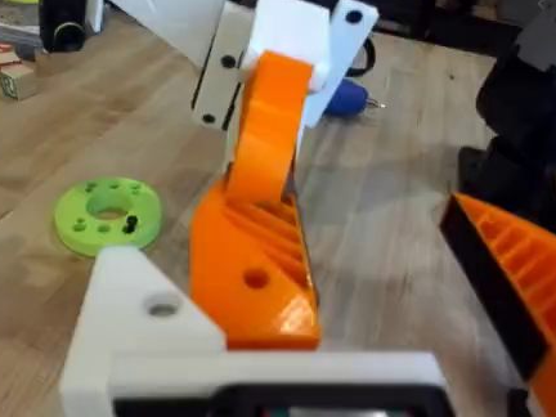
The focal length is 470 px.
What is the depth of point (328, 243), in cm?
41.5
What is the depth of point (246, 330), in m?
0.105
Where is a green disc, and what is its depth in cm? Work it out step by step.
Pixel: (107, 210)
Edges: (56, 224), (160, 205)
Span in the image = √((160 − 56)² + (224 − 205)²) = 106 px
Physical span ≈ 8.5 cm
Depth = focal length × physical span ÷ span in the image = 470 × 8.5 ÷ 106 = 37.7 cm
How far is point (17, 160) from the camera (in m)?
0.468
